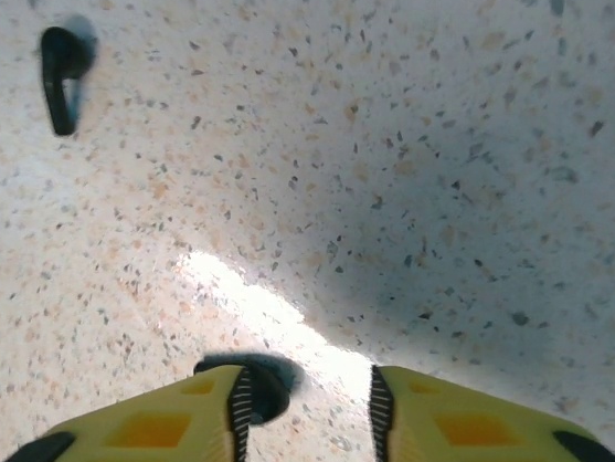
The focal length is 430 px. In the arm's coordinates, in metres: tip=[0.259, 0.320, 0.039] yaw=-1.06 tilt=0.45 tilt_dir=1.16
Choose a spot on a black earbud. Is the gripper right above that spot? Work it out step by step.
Black earbud: pixel (66, 56)
Going straight down, the gripper lands at: (340, 336)
Gap right in the picture ≈ -0.084 m
Gap up in the picture ≈ 0.084 m
Picture right, in the arm's axes = (cos(yaw), sin(yaw)) = (cos(-1.06), sin(-1.06)) = (0.489, -0.872)
Picture up, in the arm's axes = (-sin(yaw), cos(yaw)) = (0.872, 0.489)
Move = gap right · picture right + gap up · picture up = -0.084 · (0.489, -0.872) + 0.084 · (0.872, 0.489) = (0.032, 0.114) m
New position = tip + move = (0.259, 0.320) + (0.032, 0.114) = (0.291, 0.434) m
Distance to move = √(0.032² + 0.114²) = 0.118 m
Lined up (within 0.02 m)? 0.118 ≥ 0.02, so no
